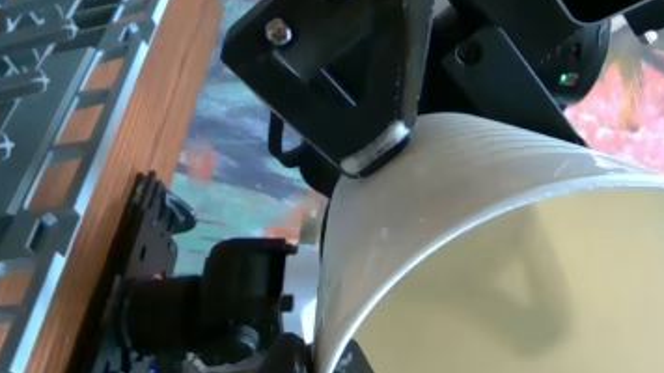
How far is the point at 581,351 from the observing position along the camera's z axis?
0.410ft

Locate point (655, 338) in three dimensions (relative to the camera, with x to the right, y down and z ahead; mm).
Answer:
(59, 28, 113)

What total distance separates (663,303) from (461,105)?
0.101m

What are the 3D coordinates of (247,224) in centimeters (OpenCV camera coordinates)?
(-16.7, 7.3, 119.3)

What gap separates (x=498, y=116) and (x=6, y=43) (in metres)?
0.323

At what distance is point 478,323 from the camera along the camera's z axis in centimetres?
13.9

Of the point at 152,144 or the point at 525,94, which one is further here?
the point at 152,144

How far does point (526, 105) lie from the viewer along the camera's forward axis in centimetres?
19.1

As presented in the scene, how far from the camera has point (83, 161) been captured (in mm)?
356

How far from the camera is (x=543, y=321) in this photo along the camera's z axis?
0.439 feet

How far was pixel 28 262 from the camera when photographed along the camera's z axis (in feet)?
1.036

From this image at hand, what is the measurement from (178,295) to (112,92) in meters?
0.169

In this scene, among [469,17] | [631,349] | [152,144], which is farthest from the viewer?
[152,144]

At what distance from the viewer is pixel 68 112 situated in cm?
38.9

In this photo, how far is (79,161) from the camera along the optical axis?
358mm

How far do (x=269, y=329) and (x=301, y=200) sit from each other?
698mm

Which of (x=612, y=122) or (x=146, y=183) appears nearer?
(x=146, y=183)

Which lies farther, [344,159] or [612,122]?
[612,122]

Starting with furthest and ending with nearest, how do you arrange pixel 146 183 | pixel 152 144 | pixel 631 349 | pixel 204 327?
1. pixel 152 144
2. pixel 146 183
3. pixel 204 327
4. pixel 631 349

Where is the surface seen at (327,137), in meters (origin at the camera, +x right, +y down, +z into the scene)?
(-0.001, -0.011, 0.135)

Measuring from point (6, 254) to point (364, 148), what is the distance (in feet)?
0.878

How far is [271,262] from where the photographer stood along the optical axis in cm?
45.9

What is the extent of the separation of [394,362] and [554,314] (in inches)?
1.42
